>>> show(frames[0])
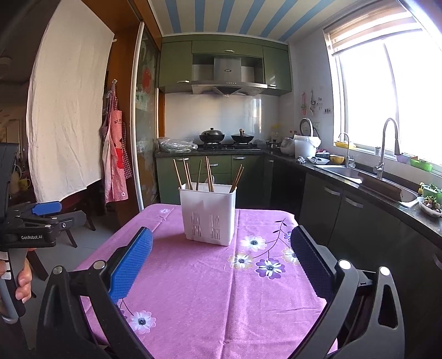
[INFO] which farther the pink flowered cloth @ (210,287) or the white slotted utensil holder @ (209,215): The white slotted utensil holder.
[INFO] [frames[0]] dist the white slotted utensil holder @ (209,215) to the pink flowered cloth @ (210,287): 18 cm.
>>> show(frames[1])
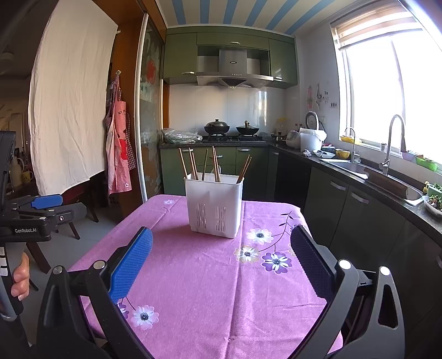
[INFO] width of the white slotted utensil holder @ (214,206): 14 cm.
